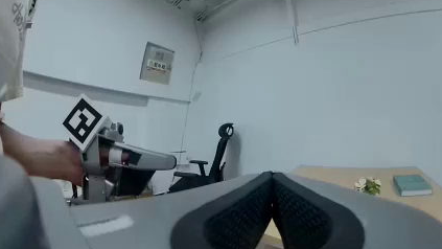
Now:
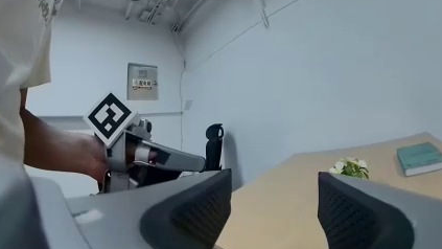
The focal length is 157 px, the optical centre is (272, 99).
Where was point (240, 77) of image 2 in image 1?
[260, 84]
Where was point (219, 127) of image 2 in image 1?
[231, 126]
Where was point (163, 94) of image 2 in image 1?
[175, 80]
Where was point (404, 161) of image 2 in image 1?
[401, 185]
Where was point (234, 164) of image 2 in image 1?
[235, 165]
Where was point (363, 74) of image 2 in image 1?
[374, 108]
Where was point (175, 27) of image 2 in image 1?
[199, 17]
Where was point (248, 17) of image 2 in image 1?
[279, 29]
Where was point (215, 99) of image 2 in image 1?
[229, 98]
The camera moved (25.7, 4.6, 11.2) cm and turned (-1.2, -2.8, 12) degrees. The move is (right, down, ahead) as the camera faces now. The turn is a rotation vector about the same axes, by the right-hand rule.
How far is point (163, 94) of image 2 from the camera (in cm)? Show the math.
Match in image 1: (175, 80)
Lens distortion: too large to triangulate
Estimated depth ≈ 204.9 cm
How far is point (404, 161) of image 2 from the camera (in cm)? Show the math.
Match in image 1: (401, 185)
Lens distortion: too large to triangulate
Estimated depth ≈ 47.7 cm
